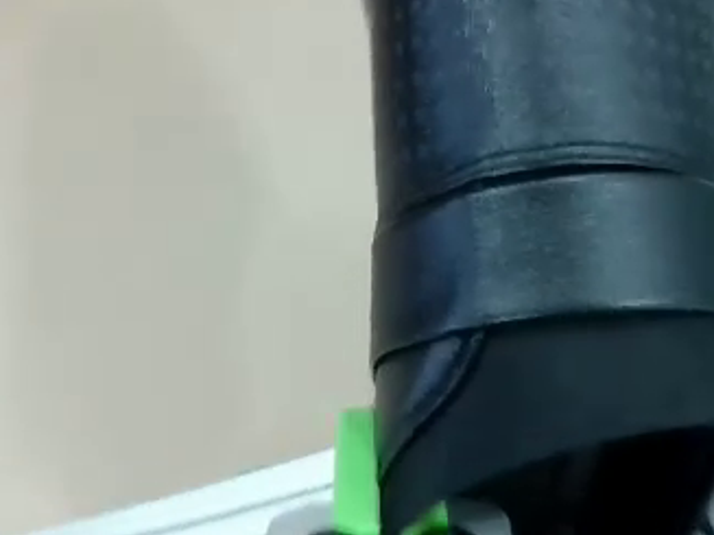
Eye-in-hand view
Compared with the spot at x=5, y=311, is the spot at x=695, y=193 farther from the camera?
no
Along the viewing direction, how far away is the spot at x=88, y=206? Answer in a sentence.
I'd say 42cm.
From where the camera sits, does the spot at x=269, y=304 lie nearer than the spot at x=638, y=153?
no
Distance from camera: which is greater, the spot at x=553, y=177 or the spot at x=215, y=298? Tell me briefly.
The spot at x=215, y=298, by depth.
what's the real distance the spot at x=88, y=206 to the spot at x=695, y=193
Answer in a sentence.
It's about 37cm.
